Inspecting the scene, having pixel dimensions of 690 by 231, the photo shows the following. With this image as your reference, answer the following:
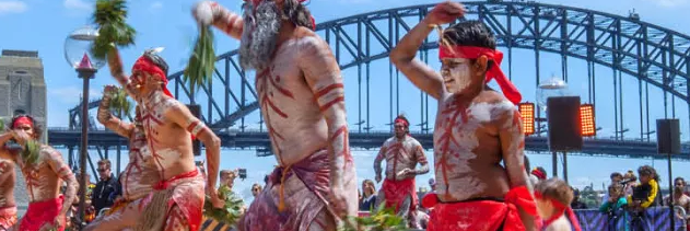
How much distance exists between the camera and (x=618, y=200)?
49.7ft

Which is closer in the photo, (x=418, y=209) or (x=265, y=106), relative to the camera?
(x=265, y=106)

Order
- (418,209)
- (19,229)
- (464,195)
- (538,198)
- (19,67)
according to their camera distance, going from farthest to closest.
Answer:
(19,67)
(418,209)
(19,229)
(538,198)
(464,195)

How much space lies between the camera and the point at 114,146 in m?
60.7

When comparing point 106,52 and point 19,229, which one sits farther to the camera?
point 19,229

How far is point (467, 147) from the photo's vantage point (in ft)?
14.5

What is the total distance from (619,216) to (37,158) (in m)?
8.64

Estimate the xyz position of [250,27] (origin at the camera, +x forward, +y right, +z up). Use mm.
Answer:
(5061, -434, 401)

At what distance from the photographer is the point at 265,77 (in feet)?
16.1

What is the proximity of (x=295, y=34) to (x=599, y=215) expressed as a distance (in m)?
12.2

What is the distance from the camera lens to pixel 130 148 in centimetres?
797

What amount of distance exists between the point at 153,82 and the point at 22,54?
2299 centimetres

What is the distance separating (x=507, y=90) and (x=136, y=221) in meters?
3.51

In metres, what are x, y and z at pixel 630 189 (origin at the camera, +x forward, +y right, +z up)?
(15.14, 3.86, -1.01)

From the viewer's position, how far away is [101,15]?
7823mm

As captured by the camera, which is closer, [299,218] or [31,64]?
[299,218]

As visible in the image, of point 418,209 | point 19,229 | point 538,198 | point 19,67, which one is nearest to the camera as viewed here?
point 538,198

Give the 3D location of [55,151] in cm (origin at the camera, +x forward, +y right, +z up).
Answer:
(903, -241, -30)

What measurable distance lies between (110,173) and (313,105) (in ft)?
32.6

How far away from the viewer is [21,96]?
27855 millimetres

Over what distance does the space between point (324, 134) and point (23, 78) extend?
2348cm

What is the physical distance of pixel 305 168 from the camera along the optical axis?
4.79 metres

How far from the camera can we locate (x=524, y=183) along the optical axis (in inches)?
172
